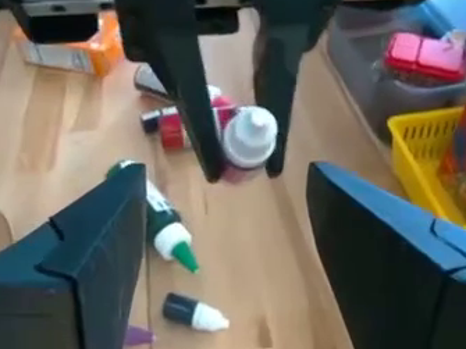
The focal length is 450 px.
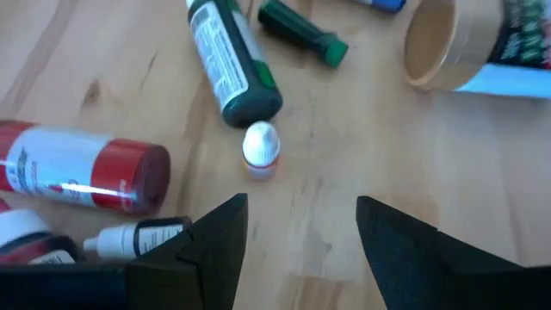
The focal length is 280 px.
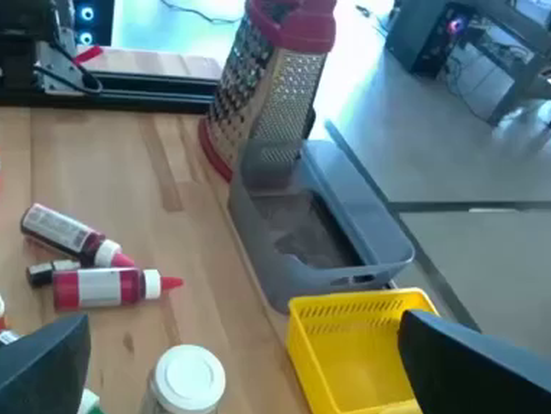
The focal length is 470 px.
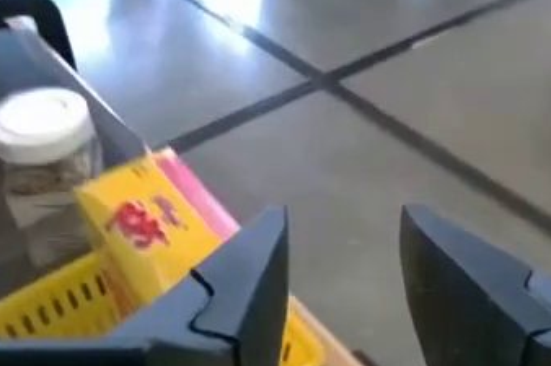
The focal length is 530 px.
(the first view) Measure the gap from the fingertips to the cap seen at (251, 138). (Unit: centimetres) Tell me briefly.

3.8 centimeters in a straight line.

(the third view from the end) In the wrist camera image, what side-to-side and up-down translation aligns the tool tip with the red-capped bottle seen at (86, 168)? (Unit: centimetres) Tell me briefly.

Roughly 9.2 centimeters to the left and 1.0 centimeters up.

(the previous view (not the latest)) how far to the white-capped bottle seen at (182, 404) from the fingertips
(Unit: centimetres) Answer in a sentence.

It measures 18.6 centimeters.

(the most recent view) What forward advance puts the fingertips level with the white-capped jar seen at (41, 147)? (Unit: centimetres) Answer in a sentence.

It's 12.7 centimeters.

